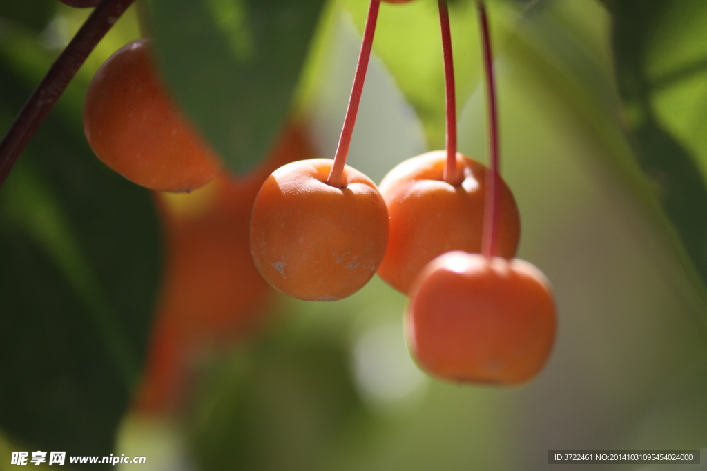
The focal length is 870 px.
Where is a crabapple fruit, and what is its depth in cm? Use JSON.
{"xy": [143, 125], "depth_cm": 7.4}
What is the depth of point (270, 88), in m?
0.063
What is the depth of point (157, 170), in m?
0.075
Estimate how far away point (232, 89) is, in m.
0.062
